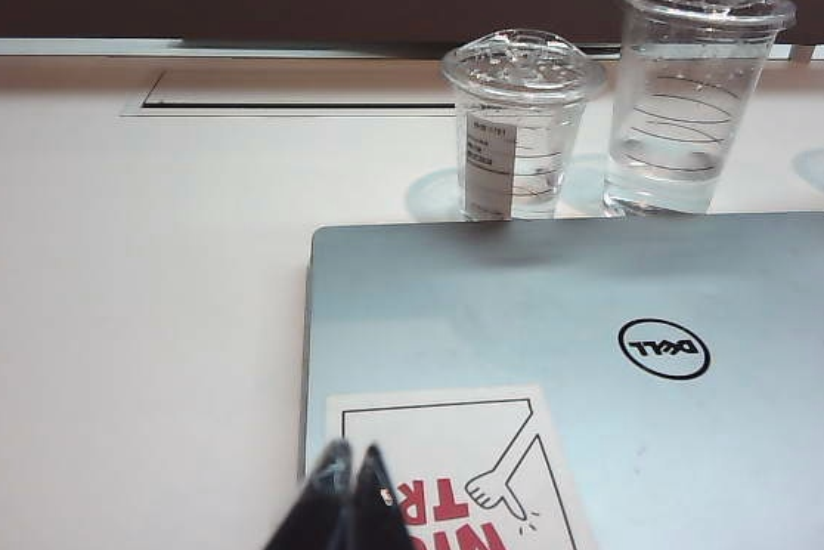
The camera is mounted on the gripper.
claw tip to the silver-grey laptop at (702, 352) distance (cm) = 25.8
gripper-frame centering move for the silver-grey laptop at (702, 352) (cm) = right by 13.7; down by 13.3
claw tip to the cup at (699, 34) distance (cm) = 33.5
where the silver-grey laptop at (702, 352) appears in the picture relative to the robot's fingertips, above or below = above
